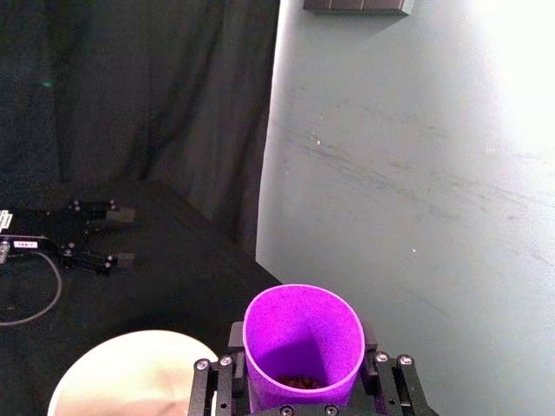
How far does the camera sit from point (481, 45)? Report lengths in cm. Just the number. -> 57.1
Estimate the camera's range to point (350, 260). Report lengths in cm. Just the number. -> 83.4
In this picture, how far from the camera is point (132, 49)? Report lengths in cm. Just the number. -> 75.4
